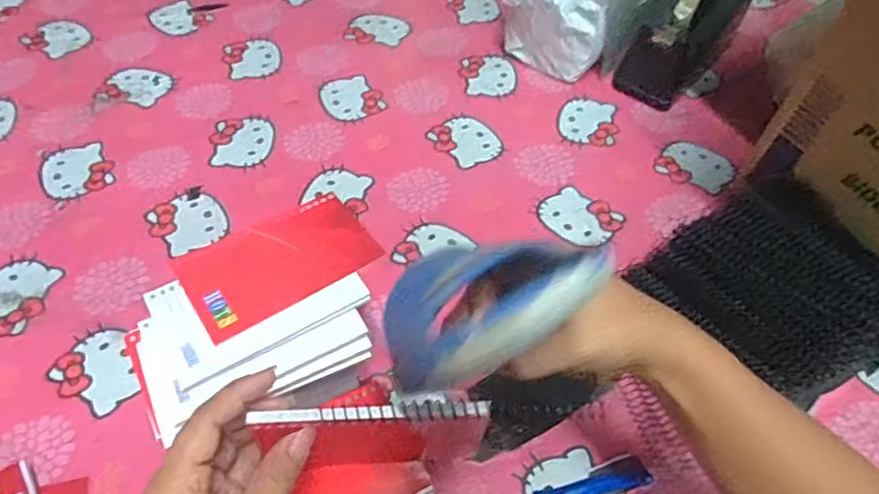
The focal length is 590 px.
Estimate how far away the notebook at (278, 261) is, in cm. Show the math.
Edges: (191, 305), (358, 219)
Physical size ≈ 13.4 cm
Apparent size = sqrt((358 - 191)^2 + (305 - 219)^2) = 188 px
Distance from the camera = focal length * physical size / apparent size = 590 * 13.4 / 188 = 42.1 cm
